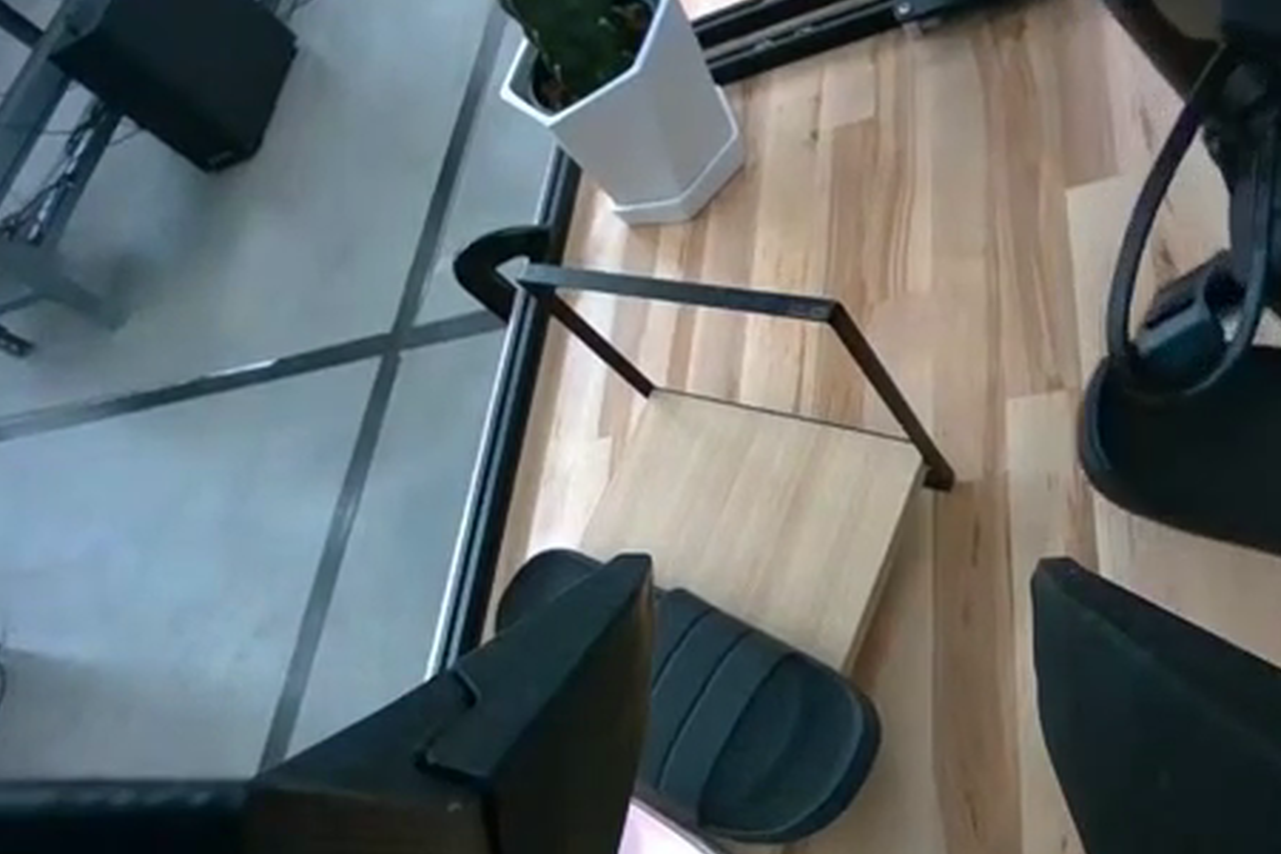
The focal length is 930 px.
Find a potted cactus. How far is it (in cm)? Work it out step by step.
Pixel: (610, 81)
Edges: (507, 98), (684, 14)
Apparent span = sqrt((684 - 507)^2 + (98 - 14)^2) = 196 px
Real span ≈ 14.1 cm
Distance from the camera = focal length * real span / apparent span = 930 * 14.1 / 196 = 66.9 cm
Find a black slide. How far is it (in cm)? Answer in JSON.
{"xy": [761, 733], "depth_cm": 42.3}
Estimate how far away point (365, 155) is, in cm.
290.8
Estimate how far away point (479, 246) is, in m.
0.77
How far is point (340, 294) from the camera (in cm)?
259.9
